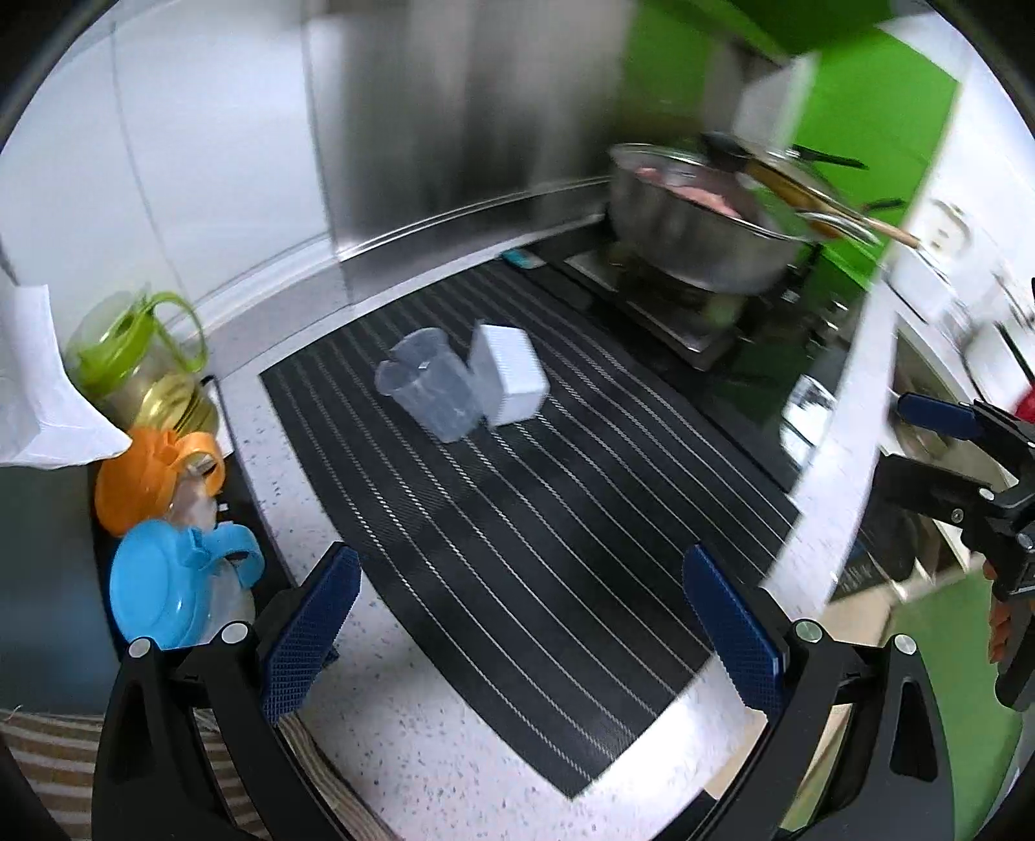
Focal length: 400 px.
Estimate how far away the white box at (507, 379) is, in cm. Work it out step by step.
Real size ~ 8.2 cm
Edges: (485, 324), (524, 420)
Size in the image = sqrt((524 - 485)**2 + (420 - 324)**2) = 104 px
Depth = focal length * real size / size in the image = 400 * 8.2 / 104 = 31.5 cm
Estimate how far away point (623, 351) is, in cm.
38.0
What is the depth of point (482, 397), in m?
0.308
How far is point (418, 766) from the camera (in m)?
0.176
